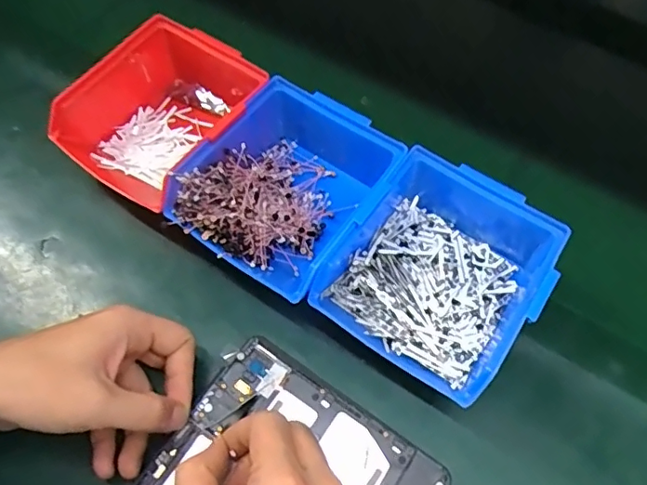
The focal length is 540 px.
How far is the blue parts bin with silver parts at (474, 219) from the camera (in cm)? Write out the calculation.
Edge pixels: (502, 185), (382, 357)
Actual size ≈ 14.5 cm
Apparent size = √((502 − 382)² + (357 − 185)²) = 210 px
Depth = focal length × actual size / apparent size = 540 × 14.5 / 210 = 37.3 cm
